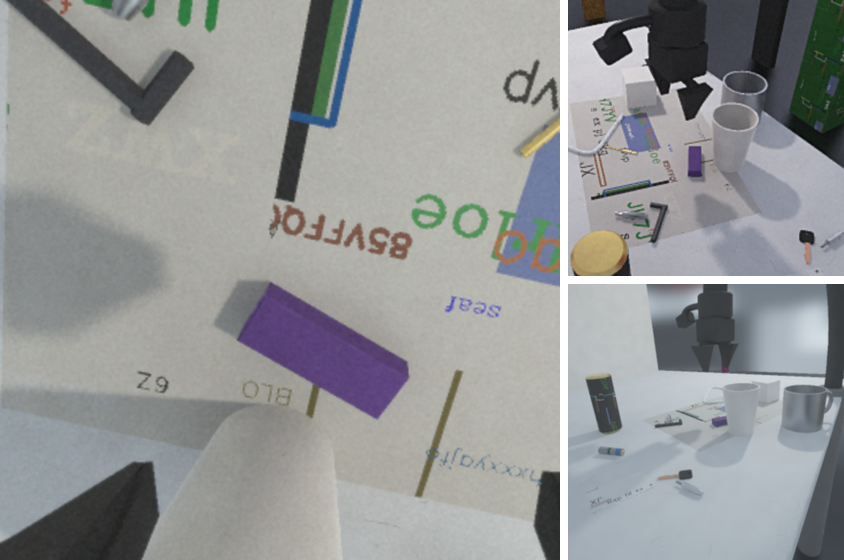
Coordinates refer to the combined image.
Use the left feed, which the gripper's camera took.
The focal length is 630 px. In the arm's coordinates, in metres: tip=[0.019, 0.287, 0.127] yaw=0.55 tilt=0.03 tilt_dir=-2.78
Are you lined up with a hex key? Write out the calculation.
Hex key: pixel (90, 54)
Where the gripper would land: (360, 273)
Error right in the picture ≈ -0.091 m
Error up in the picture ≈ 0.077 m
Picture right, in the arm's axes = (cos(yaw), sin(yaw)) = (cos(0.55), sin(0.55)) = (0.853, 0.523)
Picture up, in the arm's axes = (-sin(yaw), cos(yaw)) = (-0.523, 0.853)
Move = error right · picture right + error up · picture up = -0.091 · (0.853, 0.523) + 0.077 · (-0.523, 0.853) = (-0.118, 0.018) m
Target = tip + move = (0.019, 0.287) + (-0.118, 0.018) = (-0.099, 0.305) m
Length of the move = √((-0.118)² + 0.018²) = 0.119 m
Lined up (within 0.02 m)? 0.119 ≥ 0.02, so no
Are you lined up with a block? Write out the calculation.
Block: pixel (324, 351)
Where the gripper would land: (360, 273)
Error right in the picture ≈ -0.013 m
Error up in the picture ≈ -0.026 m
Picture right, in the arm's axes = (cos(yaw), sin(yaw)) = (cos(0.55), sin(0.55)) = (0.853, 0.523)
Picture up, in the arm's axes = (-sin(yaw), cos(yaw)) = (-0.523, 0.853)
Move = error right · picture right + error up · picture up = -0.013 · (0.853, 0.523) + (-0.026) · (-0.523, 0.853) = (0.003, -0.029) m
Target = tip + move = (0.019, 0.287) + (0.003, -0.029) = (0.022, 0.258) m
Length of the move = √(0.003² + (-0.029)²) = 0.029 m
Lined up (within 0.02 m)? 0.029 ≥ 0.02, so no
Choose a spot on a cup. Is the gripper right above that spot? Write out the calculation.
Cup: pixel (248, 538)
Where the gripper would land: (360, 273)
Error right in the picture ≈ -0.029 m
Error up in the picture ≈ -0.050 m
Picture right, in the arm's axes = (cos(yaw), sin(yaw)) = (cos(0.55), sin(0.55)) = (0.853, 0.523)
Picture up, in the arm's axes = (-sin(yaw), cos(yaw)) = (-0.523, 0.853)
Move = error right · picture right + error up · picture up = -0.029 · (0.853, 0.523) + (-0.050) · (-0.523, 0.853) = (0.001, -0.058) m
Target = tip + move = (0.019, 0.287) + (0.001, -0.058) = (0.020, 0.229) m
Length of the move = √(0.001² + (-0.058)²) = 0.058 m
Lined up (within 0.02 m)? 0.058 ≥ 0.02, so no
